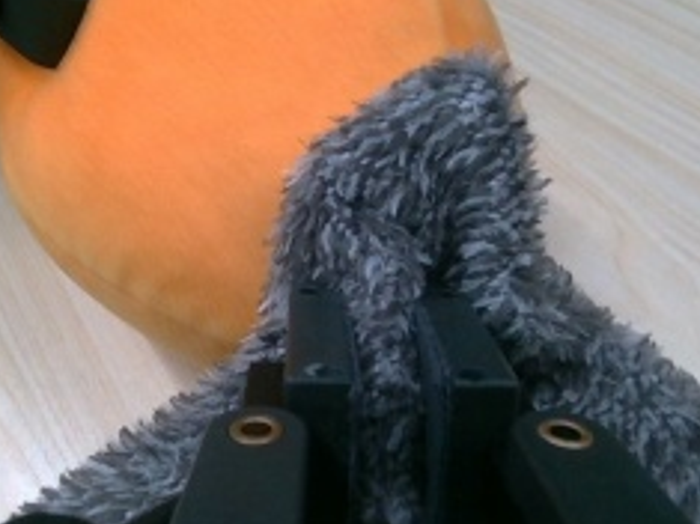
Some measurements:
[request] What's the additional depth of the point at x=603, y=40 compared with the ball located at x=215, y=117? Tell me briefly.
[reply] 5.5in.
[request] the depth at the point at x=171, y=138? Tell me briefly.
[reply] Around 4.9in.
[request] Is the point at x=579, y=96 farther from the camera than the point at x=382, y=314?
[reply] Yes
[request] Give me the difference in range between the point at x=466, y=37 and the point at x=397, y=468, the first being farther. Tell me briefly.
[reply] I'd say 1.4in.
